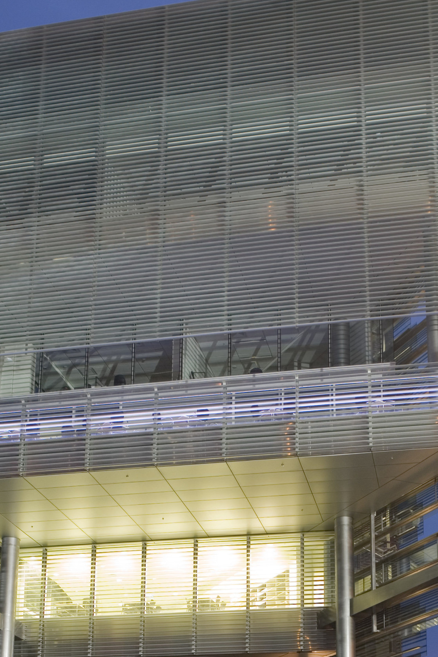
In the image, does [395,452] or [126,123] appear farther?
[126,123]

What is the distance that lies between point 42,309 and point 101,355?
2.08 m

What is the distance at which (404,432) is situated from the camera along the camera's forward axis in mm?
21057

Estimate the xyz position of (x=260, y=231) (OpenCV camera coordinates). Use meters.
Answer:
(0.79, -1.84, 23.45)

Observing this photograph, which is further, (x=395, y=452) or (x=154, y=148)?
(x=154, y=148)

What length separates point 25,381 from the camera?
83.1 feet

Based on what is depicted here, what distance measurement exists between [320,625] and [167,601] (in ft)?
10.8

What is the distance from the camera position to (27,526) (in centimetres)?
2556

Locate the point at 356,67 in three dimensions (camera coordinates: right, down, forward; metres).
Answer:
(2.70, -5.14, 24.35)

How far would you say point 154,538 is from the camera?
1033 inches

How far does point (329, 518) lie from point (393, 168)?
283 inches

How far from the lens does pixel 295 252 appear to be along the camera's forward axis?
23068 millimetres

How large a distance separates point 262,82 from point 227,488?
8126 mm

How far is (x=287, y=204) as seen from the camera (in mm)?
23472

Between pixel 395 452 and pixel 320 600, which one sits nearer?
pixel 395 452

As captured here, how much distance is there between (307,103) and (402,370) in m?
5.96

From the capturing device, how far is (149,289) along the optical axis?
23.7 meters

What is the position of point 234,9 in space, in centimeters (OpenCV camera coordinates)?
(32, -663, 2575)

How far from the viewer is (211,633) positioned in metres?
25.0

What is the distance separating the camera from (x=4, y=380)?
25.5 metres

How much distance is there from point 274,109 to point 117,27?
4408mm
